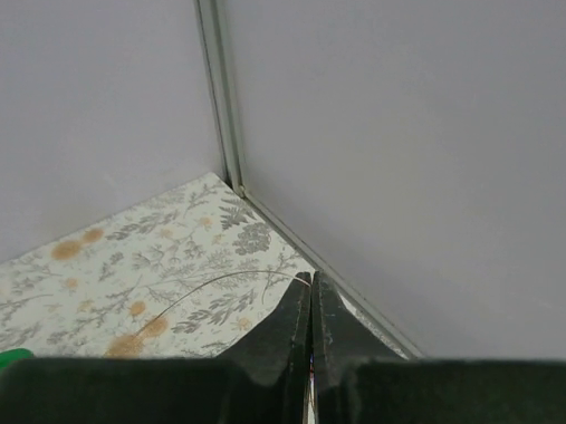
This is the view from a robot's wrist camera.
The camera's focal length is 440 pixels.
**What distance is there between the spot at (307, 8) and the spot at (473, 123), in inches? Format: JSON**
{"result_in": 8.3}

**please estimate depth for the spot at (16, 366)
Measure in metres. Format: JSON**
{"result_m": 0.035}

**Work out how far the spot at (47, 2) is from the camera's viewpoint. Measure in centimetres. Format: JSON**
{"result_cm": 49.5}

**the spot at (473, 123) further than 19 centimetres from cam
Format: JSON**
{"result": true}

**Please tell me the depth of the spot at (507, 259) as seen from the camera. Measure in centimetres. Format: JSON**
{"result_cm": 35.7}

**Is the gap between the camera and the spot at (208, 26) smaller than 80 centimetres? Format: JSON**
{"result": true}

